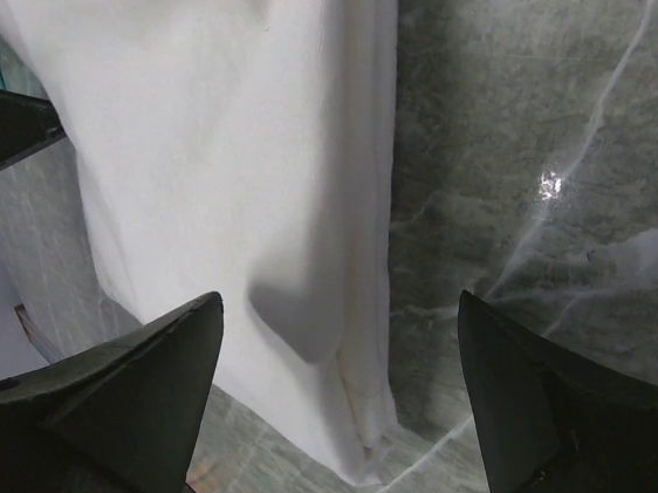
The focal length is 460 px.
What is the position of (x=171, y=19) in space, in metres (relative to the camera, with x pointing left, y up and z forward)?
(0.046, 0.066, 0.136)

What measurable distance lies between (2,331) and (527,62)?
90.0cm

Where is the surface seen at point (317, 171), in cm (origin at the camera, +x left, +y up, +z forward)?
(0.3, 1.9, 11.8)

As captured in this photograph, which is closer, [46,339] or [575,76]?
[575,76]

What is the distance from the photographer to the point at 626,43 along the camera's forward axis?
0.093 metres

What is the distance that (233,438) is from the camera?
1.156ft

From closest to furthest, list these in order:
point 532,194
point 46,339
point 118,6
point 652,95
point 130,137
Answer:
point 652,95 → point 532,194 → point 118,6 → point 130,137 → point 46,339

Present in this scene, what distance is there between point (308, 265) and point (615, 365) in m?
0.091

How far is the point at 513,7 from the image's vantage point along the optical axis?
4.13 inches

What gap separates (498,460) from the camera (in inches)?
4.05

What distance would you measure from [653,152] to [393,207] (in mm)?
76

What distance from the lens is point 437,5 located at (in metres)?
0.117

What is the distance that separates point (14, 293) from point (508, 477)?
86.2cm

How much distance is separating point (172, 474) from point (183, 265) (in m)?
0.095

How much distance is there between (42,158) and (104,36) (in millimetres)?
261

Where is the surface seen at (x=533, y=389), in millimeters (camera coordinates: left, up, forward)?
(-37, -26, 82)

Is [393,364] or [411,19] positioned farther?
[393,364]

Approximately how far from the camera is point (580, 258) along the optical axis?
0.388 feet

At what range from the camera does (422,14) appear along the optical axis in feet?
0.396

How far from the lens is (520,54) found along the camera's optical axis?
10.8 centimetres

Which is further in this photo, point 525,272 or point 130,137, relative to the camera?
point 130,137

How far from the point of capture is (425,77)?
12.7 centimetres

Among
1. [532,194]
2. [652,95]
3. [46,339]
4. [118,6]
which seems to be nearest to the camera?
[652,95]
